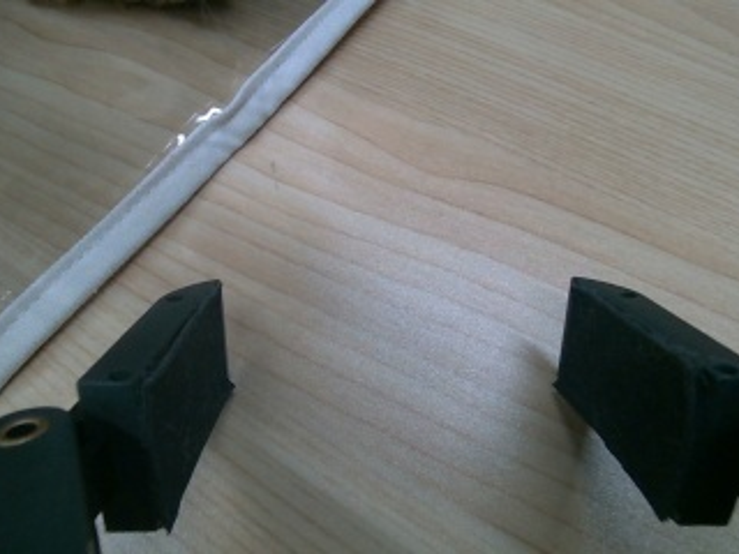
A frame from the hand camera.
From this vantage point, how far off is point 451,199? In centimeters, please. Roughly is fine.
Point 451,199 sits about 14 centimeters away.
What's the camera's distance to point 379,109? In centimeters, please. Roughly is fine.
15 centimeters.
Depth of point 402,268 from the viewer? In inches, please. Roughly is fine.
Close to 5 inches.
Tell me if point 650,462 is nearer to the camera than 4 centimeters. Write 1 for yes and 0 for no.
0
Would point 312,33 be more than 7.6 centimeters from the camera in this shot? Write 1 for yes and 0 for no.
1
